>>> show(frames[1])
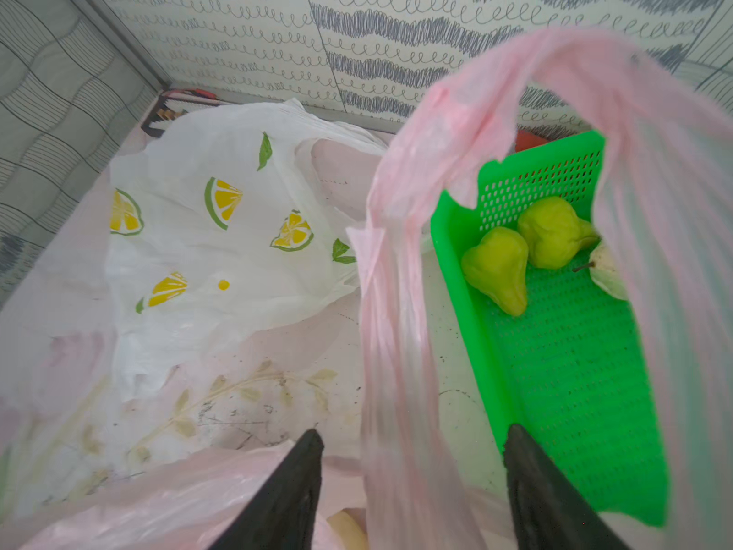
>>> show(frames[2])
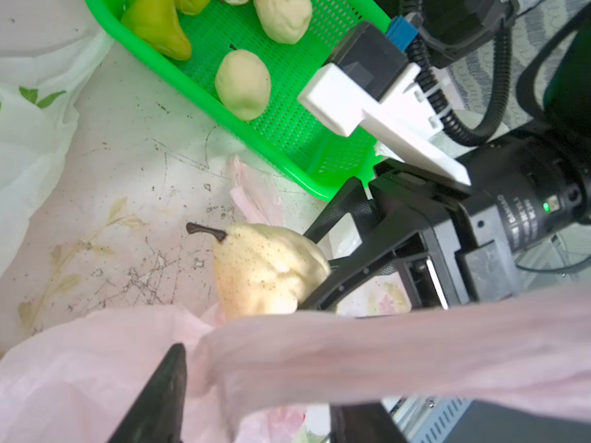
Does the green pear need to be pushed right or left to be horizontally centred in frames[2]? right
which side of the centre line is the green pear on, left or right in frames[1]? right
